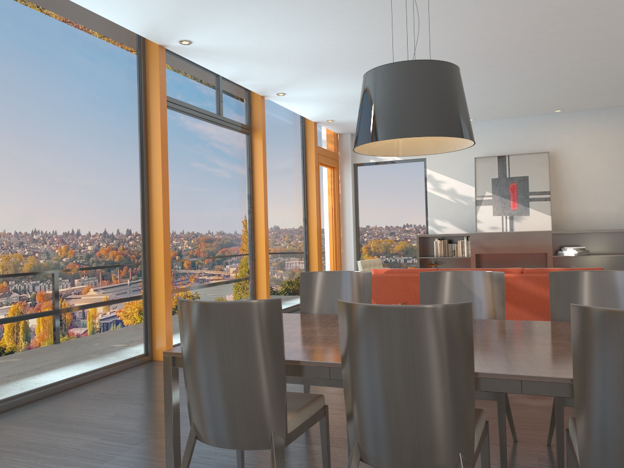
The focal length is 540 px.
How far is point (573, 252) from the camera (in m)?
8.602
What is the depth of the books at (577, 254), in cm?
862.0
